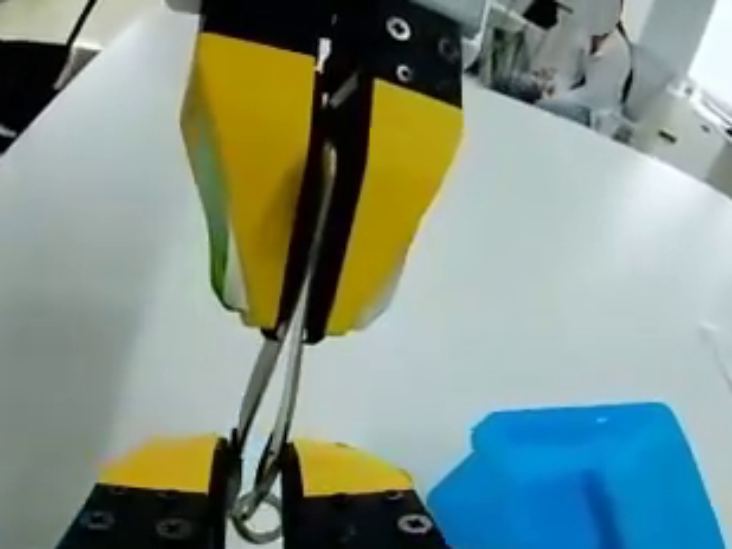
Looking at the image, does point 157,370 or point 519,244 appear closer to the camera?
point 157,370

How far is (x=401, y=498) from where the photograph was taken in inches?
3.47

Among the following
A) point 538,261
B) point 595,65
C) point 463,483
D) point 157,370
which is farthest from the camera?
point 595,65

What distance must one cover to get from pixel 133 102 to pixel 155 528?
13.93 inches

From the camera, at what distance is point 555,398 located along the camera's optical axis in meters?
0.266

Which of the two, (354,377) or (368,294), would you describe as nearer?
(368,294)

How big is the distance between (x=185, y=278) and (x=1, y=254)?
0.095 metres

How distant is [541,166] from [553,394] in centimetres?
32.7

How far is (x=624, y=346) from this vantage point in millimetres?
327

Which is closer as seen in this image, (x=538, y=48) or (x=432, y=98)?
(x=432, y=98)

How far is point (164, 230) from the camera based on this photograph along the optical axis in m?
0.252

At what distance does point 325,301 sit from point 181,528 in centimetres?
4.6

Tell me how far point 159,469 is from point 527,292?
0.288 meters

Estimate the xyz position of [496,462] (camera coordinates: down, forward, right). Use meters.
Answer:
(0.062, 0.155, 0.045)

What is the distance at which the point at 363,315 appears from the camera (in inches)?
3.46

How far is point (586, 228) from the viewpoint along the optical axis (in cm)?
44.9

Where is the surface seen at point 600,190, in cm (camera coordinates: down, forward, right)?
(-9.0, 54.9, 28.4)

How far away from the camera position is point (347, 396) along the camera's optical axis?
0.723ft

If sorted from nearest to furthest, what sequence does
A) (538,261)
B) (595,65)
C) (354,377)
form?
(354,377) → (538,261) → (595,65)

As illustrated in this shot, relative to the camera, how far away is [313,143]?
0.271 ft

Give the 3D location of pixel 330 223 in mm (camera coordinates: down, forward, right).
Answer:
(-9, 87, -6)

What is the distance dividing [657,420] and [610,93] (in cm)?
227.0

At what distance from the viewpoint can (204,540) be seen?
0.230 feet
